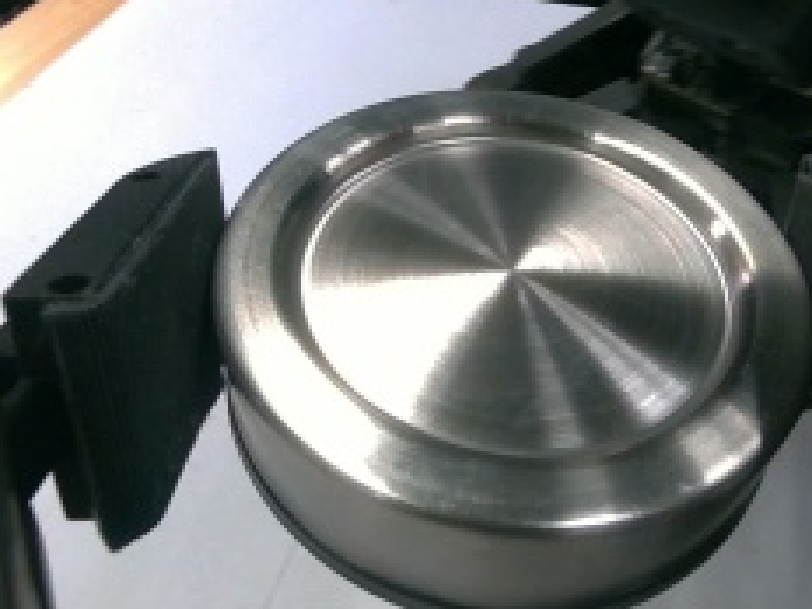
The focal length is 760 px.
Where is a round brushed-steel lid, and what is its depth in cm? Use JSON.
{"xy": [512, 302], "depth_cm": 9.0}
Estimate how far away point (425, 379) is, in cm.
8.3
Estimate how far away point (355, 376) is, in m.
0.083
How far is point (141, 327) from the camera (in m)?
0.078
